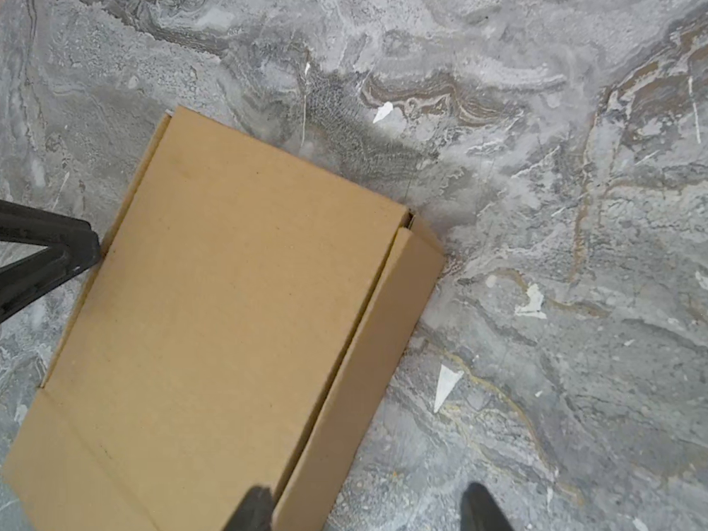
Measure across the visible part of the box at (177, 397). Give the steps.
Actual size ≈ 15.7 cm
Edge pixels: (59, 343), (347, 475)
Size in the image = √((347 − 59)² + (475 − 343)²) = 317 px
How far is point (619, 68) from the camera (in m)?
0.202
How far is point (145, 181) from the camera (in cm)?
24.1
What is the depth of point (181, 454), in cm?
19.4
